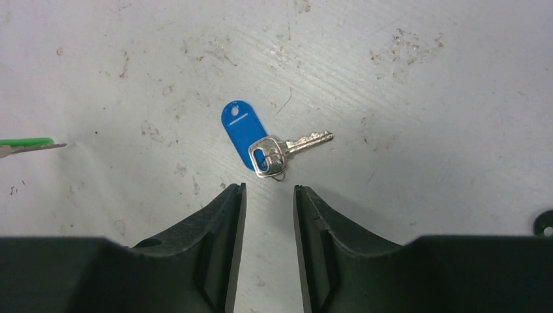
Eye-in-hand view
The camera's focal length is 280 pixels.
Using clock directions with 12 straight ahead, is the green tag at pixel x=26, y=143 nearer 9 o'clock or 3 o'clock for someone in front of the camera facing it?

3 o'clock.

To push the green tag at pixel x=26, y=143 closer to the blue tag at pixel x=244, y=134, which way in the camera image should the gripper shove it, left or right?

Right.

